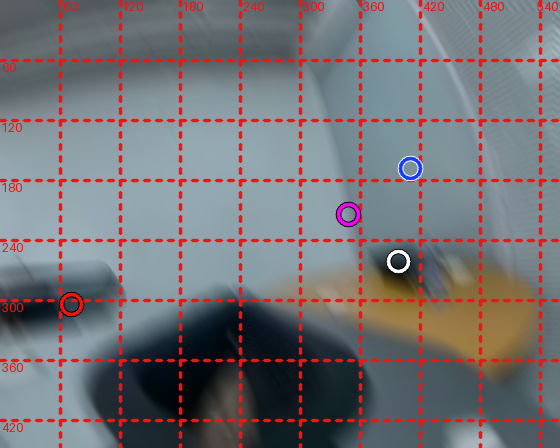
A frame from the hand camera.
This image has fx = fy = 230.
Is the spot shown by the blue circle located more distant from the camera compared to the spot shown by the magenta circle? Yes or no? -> No
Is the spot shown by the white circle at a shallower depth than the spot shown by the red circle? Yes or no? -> No
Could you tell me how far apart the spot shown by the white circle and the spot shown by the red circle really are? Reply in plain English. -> Roughly 115 cm in a straight line.
